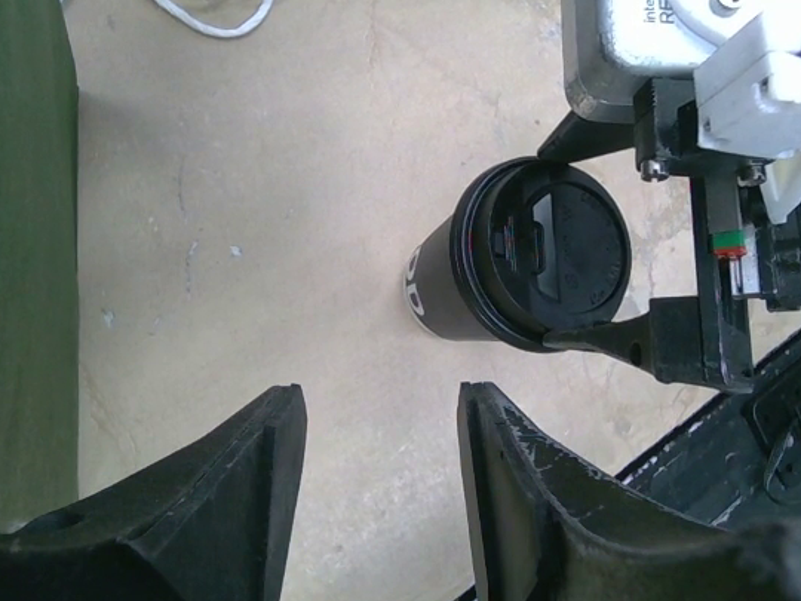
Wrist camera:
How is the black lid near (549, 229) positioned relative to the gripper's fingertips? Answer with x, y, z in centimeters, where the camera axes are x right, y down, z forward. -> (6.6, -5.1, 13.5)
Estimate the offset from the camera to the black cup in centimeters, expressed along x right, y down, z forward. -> (4.4, -0.7, 27.5)
